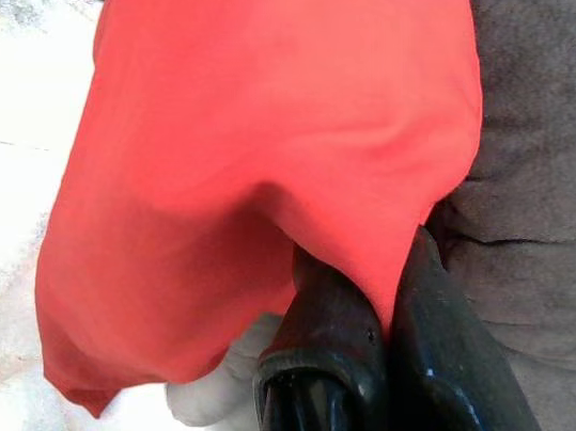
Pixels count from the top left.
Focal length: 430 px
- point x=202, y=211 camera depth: 8 cm
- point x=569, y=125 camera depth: 12 cm
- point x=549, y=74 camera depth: 12 cm
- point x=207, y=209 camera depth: 8 cm
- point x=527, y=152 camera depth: 12 cm
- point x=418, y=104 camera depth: 8 cm
